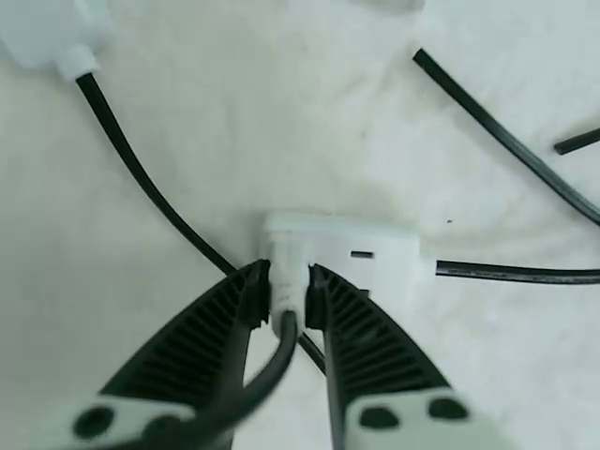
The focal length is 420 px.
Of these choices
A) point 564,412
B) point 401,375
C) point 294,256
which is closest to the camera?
point 401,375

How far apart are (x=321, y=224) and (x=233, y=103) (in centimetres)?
4.9

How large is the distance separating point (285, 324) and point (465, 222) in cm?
7.3

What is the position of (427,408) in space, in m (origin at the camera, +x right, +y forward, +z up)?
(0.024, 0.076, -0.034)

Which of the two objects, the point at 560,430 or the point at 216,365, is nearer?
the point at 216,365

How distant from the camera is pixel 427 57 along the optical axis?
0.136m

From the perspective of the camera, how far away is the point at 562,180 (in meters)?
0.144

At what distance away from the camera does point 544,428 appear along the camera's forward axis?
15.9cm

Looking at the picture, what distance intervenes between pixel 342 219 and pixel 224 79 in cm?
6.0

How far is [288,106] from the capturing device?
13.9cm

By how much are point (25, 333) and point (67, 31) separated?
0.334 ft

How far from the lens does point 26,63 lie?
12.5 centimetres

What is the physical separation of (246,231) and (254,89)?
4.7 centimetres

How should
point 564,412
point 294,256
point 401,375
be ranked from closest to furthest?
1. point 401,375
2. point 294,256
3. point 564,412

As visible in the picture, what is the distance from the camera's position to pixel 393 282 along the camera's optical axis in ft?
0.473

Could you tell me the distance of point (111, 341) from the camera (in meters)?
0.151

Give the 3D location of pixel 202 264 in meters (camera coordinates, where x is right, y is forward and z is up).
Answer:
(-0.032, 0.148, -0.016)

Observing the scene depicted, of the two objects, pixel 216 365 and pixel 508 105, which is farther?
pixel 508 105

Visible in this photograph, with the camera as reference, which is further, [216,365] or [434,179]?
[434,179]

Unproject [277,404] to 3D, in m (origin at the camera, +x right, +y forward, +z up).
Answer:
(-0.006, 0.156, -0.068)

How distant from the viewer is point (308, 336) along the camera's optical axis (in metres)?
0.152

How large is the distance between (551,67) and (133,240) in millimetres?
150

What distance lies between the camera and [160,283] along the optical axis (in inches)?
5.86
